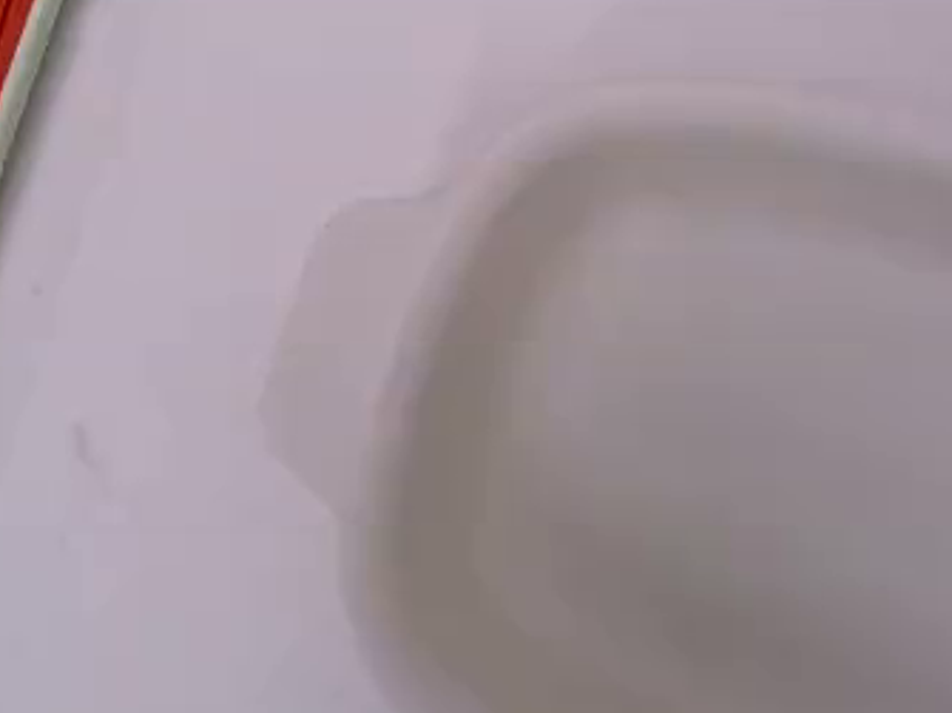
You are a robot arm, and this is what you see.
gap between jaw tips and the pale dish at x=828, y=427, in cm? 16.5
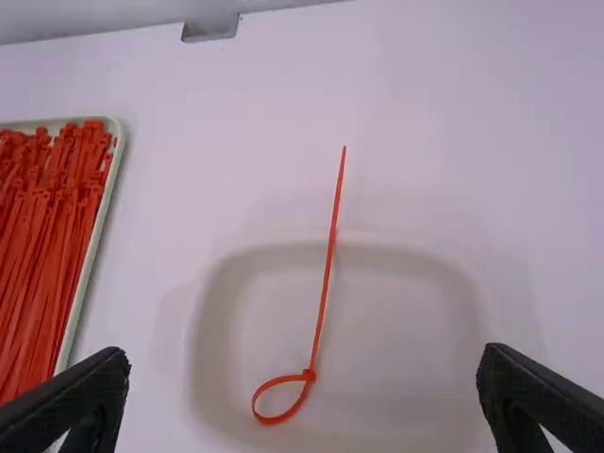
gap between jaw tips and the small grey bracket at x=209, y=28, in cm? 41.1
